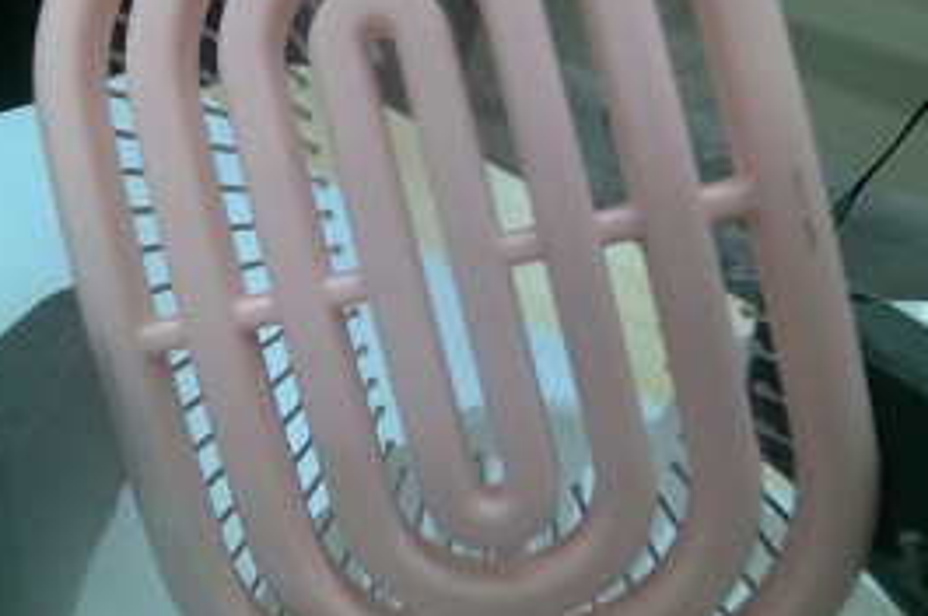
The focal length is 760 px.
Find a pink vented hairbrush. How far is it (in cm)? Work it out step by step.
Pixel: (411, 537)
Endpoints: (75, 266), (838, 266)
Span in the image = 838 - 75 = 763 px
Real span: about 7.2 cm
Distance from the camera = focal length * real span / span in the image = 760 * 7.2 / 763 = 7.2 cm
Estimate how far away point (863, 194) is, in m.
1.314
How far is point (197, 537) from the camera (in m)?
0.077
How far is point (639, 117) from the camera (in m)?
0.067
